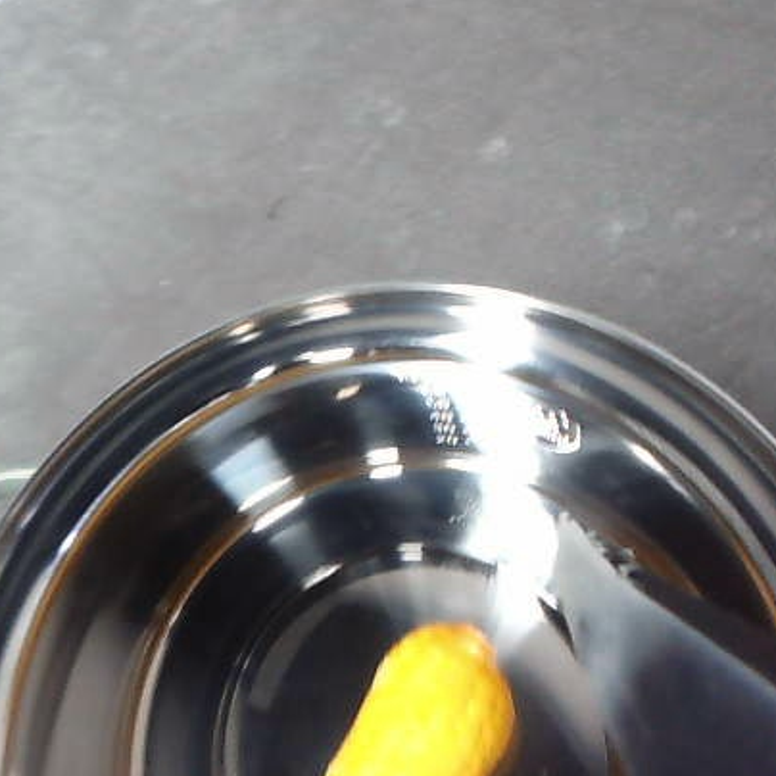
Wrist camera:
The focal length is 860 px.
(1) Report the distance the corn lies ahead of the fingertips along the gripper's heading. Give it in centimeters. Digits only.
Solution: 7.6
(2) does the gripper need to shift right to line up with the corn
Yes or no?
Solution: yes
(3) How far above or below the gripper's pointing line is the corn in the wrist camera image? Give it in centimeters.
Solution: down by 10.7
